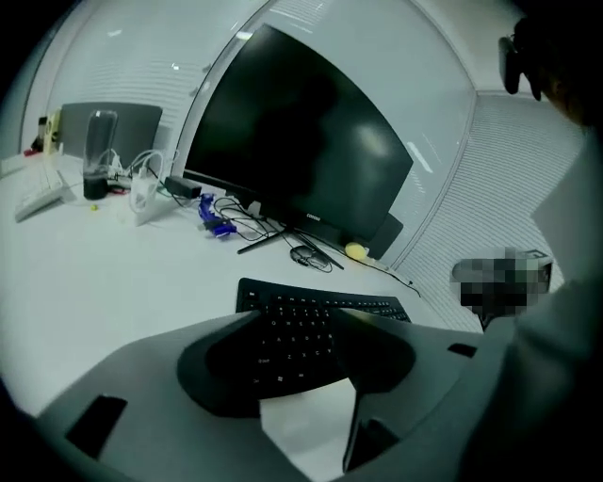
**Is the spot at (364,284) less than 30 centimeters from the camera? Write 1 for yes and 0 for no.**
0

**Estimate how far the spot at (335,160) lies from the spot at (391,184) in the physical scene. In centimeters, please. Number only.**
26.3

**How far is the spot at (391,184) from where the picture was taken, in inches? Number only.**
17.2

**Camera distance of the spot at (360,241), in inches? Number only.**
25.2

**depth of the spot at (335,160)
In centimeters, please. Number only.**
31.8

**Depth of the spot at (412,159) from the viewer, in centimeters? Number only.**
42.1

